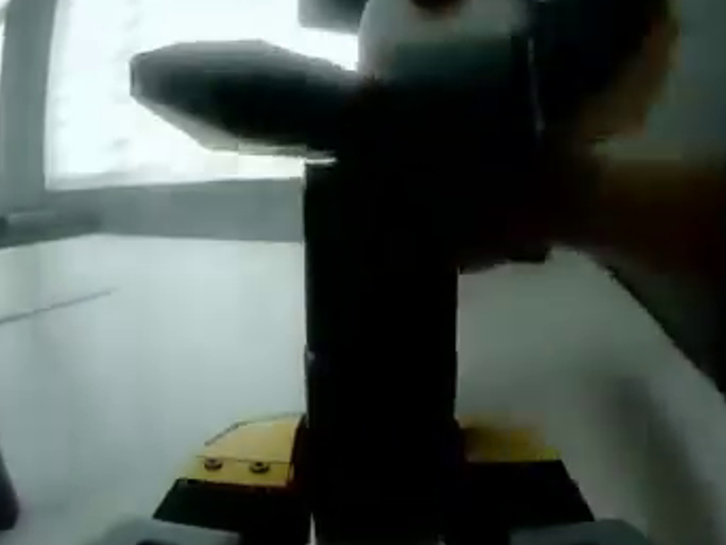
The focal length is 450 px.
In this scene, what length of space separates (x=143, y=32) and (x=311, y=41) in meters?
0.788

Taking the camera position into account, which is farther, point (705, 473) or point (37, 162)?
point (37, 162)

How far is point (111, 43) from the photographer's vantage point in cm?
154.6

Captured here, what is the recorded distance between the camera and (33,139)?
1823 millimetres

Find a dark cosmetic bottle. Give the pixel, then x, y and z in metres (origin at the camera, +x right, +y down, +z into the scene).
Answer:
(380, 350), at (0.004, 0.016, 0.094)

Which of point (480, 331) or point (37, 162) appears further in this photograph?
point (37, 162)

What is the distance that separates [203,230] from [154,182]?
30.5cm

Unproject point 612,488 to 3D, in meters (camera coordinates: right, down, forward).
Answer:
(0.108, 0.097, 0.159)

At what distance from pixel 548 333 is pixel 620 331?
0.213 ft

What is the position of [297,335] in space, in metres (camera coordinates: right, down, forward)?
(-0.057, 0.055, 0.386)

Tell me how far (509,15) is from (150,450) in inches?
10.55

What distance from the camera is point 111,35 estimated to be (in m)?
1.538

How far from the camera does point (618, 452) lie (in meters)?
0.183

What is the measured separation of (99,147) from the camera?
5.458 feet

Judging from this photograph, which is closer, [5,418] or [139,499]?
[139,499]

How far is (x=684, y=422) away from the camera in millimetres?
188

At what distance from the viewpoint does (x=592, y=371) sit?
0.274 meters

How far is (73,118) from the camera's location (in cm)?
169.4
